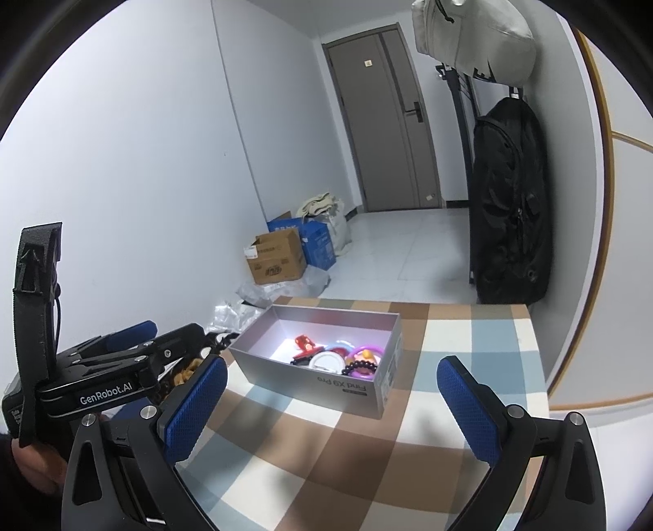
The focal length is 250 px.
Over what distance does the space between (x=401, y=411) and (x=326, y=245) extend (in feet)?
4.488

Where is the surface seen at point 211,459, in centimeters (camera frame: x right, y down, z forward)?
(-13.1, 18.9, 19.9)

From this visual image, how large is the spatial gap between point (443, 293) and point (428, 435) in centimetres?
99.2

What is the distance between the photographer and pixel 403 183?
2313mm

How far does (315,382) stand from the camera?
22.8 centimetres

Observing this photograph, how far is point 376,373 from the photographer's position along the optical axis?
0.647 ft

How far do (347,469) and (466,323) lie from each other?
0.778 feet

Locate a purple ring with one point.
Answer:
(366, 356)

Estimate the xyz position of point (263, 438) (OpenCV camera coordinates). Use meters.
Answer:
(-0.074, 0.163, 0.222)

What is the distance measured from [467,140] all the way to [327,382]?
96.9 cm

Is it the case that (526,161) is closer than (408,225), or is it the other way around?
(526,161)

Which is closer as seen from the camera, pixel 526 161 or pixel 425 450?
pixel 425 450

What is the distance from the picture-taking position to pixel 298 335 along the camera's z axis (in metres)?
0.356

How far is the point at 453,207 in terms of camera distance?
2.201 m

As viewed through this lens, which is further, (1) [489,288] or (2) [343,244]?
(2) [343,244]

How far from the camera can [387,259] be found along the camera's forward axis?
152.6 cm

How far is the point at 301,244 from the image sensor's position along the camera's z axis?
134.9cm

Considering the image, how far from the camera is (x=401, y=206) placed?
2455 millimetres
